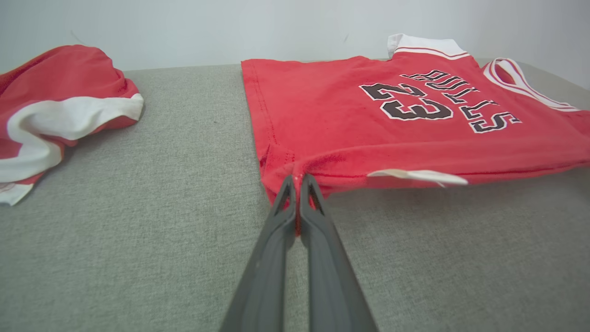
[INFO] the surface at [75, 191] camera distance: 15.4 cm.
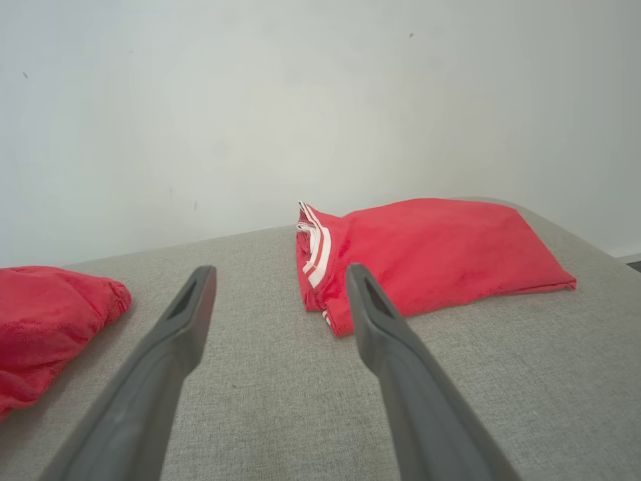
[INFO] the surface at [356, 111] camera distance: 49.9 cm.
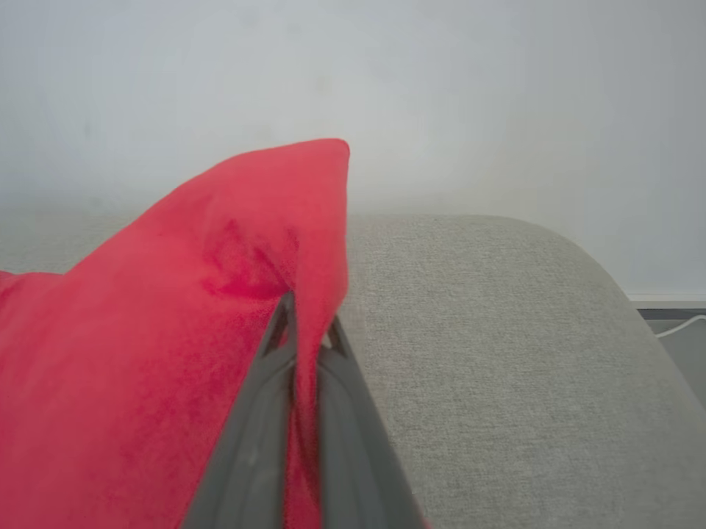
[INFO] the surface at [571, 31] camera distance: 32.2 cm.
